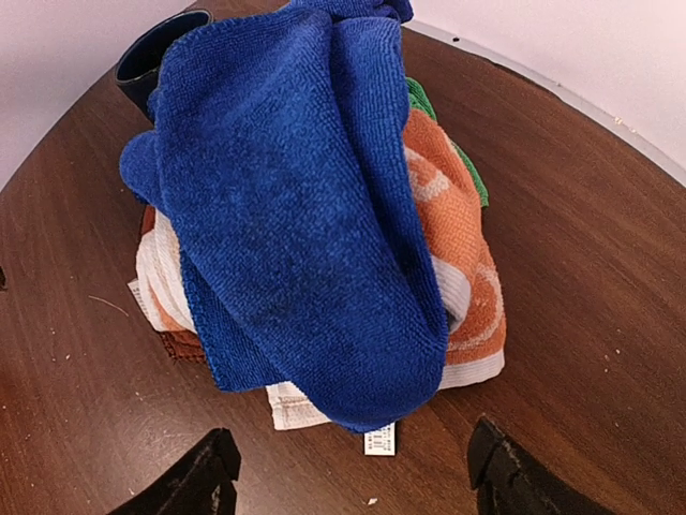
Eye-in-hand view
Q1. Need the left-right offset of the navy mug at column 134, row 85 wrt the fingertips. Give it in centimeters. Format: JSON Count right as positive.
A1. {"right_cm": -15.1}

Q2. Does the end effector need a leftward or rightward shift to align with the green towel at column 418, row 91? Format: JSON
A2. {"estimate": "right"}

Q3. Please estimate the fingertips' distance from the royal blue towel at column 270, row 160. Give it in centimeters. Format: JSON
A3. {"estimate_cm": 8.4}

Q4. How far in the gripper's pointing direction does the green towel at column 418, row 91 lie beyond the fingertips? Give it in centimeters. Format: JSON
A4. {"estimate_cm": 18.1}

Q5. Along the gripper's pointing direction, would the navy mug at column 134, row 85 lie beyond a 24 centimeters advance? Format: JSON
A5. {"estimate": false}

